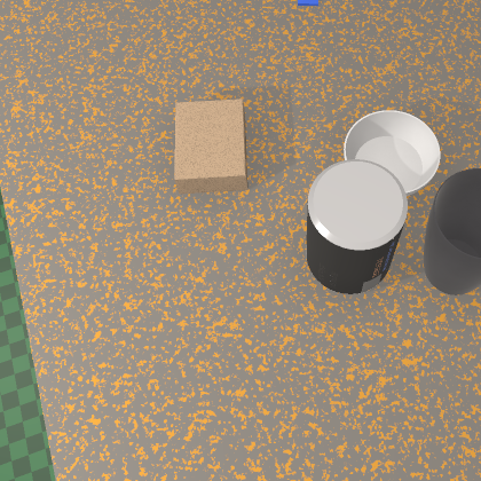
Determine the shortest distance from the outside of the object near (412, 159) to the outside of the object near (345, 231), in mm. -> 16
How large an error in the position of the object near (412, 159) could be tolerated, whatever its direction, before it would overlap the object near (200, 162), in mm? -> 88
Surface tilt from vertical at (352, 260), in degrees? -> 0
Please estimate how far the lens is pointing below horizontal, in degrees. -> 67
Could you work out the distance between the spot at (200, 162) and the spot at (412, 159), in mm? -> 196
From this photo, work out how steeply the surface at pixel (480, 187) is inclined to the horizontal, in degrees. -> 87
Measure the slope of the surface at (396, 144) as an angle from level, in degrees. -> 1
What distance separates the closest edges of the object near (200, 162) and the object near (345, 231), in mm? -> 72
